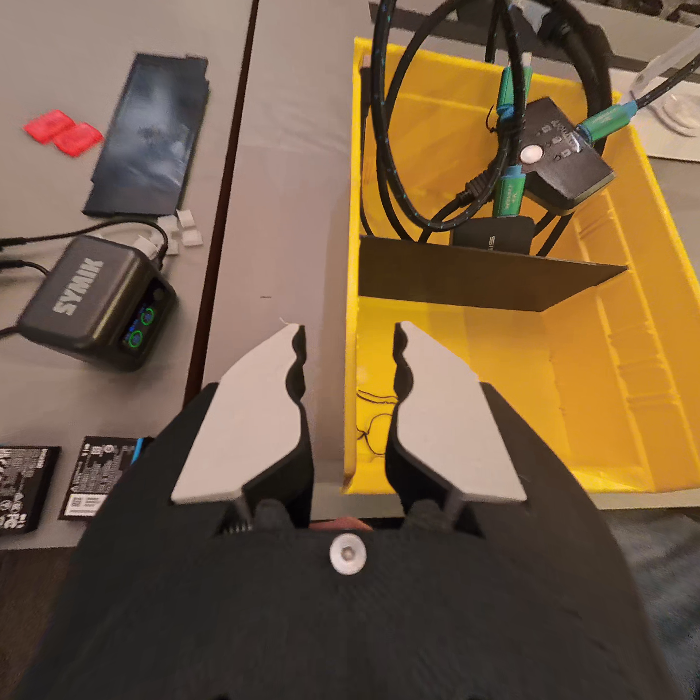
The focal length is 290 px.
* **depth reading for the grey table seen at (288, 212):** 0.276 metres
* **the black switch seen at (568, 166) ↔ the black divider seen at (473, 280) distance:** 0.098 metres
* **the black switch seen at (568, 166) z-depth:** 0.209 metres
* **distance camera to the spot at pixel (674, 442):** 0.179 metres
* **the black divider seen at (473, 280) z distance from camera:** 0.228 metres
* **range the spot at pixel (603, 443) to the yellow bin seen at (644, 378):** 0.054 metres
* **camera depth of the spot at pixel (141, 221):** 0.255 metres
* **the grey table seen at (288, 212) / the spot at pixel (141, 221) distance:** 0.126 metres
